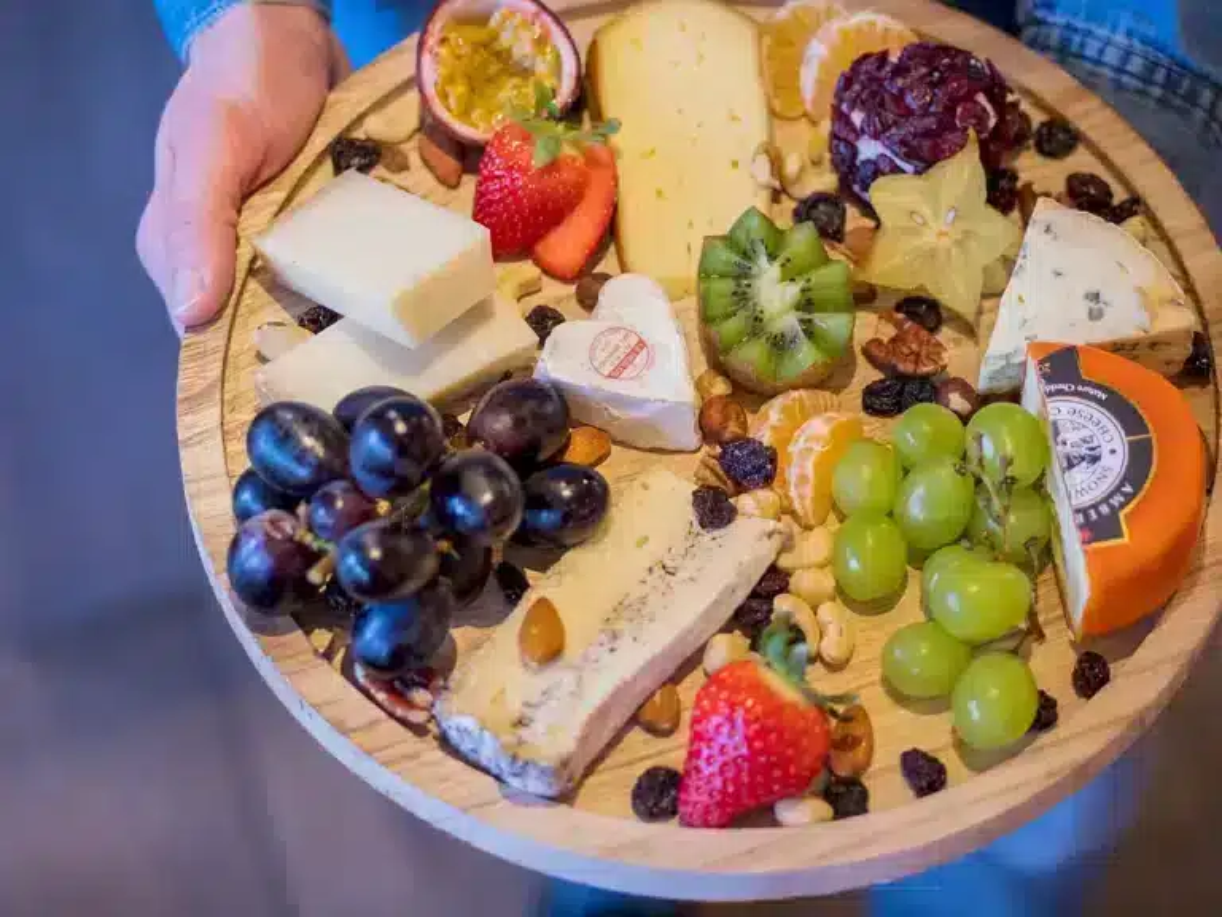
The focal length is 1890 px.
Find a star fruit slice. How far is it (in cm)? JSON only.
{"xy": [939, 233], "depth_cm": 53.7}
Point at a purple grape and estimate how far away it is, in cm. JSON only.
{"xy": [385, 561], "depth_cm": 45.0}
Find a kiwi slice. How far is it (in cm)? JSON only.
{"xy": [774, 304], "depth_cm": 52.6}
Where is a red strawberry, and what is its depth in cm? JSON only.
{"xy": [753, 734], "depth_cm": 45.3}
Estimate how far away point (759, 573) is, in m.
0.500
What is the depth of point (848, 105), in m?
0.552
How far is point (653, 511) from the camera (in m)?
0.506
